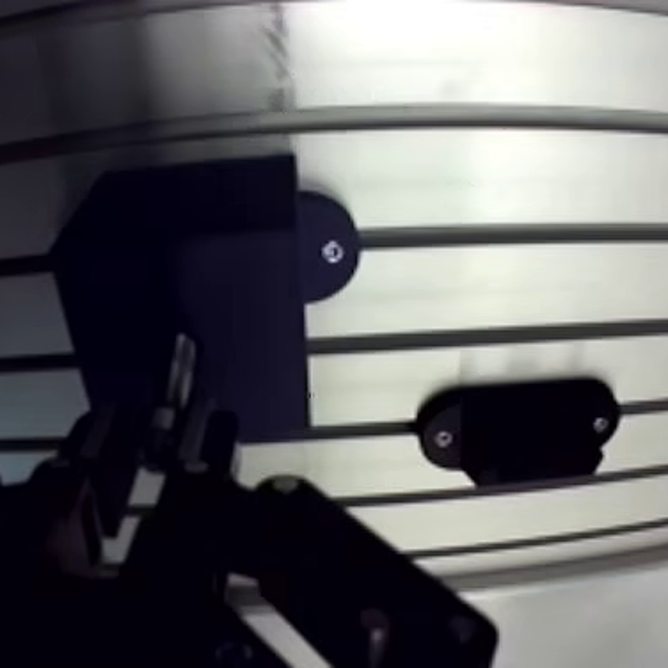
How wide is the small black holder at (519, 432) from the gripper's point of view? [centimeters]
Around 4.5 cm, I'd say.
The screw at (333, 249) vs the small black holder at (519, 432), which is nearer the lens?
The screw, it seems.
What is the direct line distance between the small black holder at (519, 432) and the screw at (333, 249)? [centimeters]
It's about 12.5 cm.
